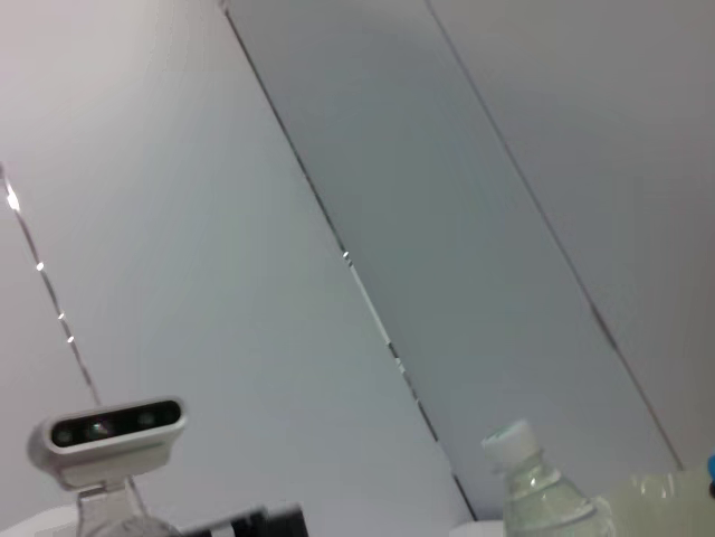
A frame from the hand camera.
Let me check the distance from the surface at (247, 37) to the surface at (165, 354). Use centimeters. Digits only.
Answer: 50.9
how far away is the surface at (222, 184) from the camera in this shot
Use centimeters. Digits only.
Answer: 99.4
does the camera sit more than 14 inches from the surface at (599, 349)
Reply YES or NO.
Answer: YES
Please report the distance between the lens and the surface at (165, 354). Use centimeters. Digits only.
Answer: 88.7
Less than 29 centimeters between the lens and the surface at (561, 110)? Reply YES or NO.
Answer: NO
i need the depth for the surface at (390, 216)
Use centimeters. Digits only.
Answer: 90.5
